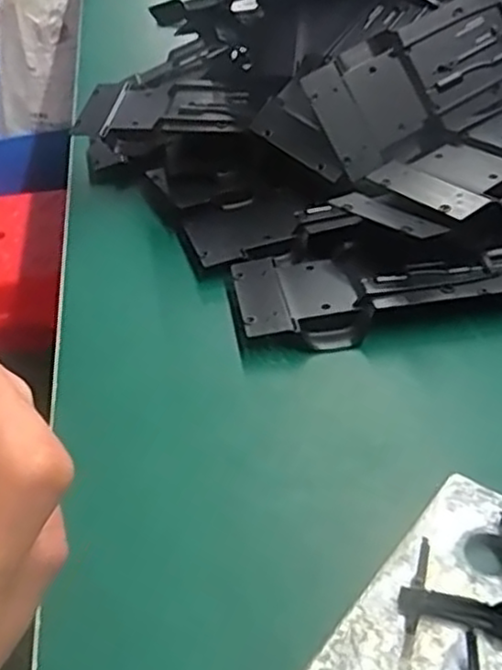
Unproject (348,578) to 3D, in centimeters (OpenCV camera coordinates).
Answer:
(3.6, 8.9, 27.1)

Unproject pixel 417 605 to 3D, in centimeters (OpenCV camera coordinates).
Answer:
(5.6, 9.1, 25.3)

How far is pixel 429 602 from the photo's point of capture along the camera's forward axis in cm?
25.3

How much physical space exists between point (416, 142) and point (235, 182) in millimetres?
124

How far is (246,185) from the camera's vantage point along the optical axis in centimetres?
49.8

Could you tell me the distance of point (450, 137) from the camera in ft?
1.45

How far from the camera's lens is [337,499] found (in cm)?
30.5

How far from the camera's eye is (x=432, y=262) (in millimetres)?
397

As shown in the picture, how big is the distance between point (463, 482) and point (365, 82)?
10.60 inches

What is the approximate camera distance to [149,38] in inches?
56.54

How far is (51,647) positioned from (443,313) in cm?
24.6

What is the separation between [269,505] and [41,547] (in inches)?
5.31

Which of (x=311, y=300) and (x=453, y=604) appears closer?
(x=453, y=604)

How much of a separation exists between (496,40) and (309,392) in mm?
268

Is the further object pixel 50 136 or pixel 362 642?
pixel 50 136

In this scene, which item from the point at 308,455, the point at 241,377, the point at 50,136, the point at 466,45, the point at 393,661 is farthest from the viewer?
the point at 50,136

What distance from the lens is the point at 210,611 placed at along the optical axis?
269 millimetres

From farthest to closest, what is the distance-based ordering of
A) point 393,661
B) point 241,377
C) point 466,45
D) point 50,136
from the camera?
point 50,136, point 466,45, point 241,377, point 393,661

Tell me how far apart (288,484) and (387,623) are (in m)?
0.08

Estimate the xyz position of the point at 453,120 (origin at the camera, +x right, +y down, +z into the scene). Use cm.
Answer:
(12.8, -13.6, 45.5)

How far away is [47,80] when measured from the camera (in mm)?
1999

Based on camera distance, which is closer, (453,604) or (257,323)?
(453,604)

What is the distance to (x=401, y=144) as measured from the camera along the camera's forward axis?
45.4cm
